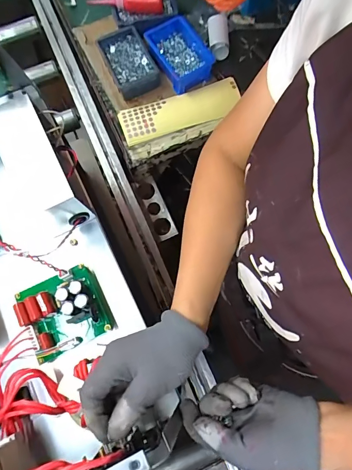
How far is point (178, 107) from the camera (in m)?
0.755
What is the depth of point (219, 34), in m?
0.790
